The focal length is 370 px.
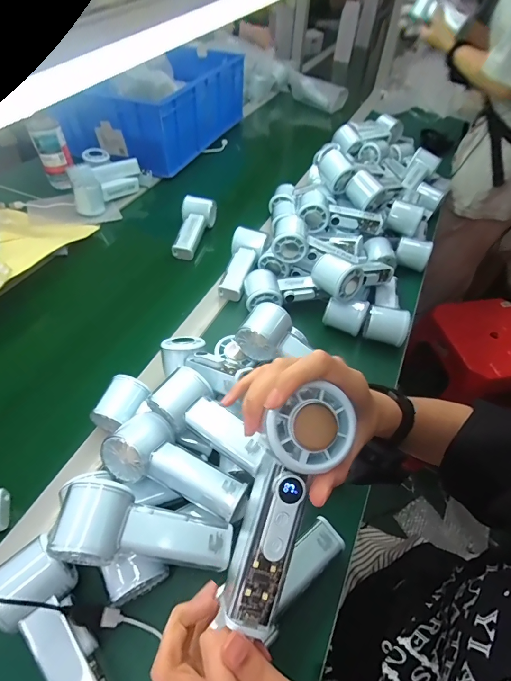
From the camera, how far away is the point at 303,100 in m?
1.41

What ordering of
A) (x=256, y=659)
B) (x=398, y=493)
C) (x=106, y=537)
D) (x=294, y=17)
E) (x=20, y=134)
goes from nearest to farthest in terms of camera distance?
(x=256, y=659)
(x=106, y=537)
(x=20, y=134)
(x=398, y=493)
(x=294, y=17)

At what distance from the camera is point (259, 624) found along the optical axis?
216 millimetres

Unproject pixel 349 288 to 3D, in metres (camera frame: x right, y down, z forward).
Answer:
(0.160, -0.088, 0.622)

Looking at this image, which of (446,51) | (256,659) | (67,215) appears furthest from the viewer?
(446,51)

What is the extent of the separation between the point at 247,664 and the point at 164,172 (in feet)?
3.10

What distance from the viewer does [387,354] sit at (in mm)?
583

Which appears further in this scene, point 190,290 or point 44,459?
point 190,290

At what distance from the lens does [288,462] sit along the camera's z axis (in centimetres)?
22.0

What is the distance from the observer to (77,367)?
83.1cm

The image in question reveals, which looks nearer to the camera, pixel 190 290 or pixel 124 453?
pixel 124 453

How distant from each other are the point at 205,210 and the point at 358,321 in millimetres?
394

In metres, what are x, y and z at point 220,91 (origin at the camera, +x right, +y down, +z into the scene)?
(-0.099, -0.706, 1.034)

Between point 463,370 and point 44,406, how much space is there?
1053 millimetres

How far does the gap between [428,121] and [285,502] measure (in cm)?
157.0

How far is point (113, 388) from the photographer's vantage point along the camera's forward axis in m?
0.45

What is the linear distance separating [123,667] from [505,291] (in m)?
1.66

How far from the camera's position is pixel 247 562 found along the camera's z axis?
222mm

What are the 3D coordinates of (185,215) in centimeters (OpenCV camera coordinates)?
(-14.3, -25.5, 74.5)

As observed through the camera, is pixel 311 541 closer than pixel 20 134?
Yes

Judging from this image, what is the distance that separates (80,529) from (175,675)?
13.6 cm

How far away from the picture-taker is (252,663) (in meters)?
0.20

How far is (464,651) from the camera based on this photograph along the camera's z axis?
0.26 m
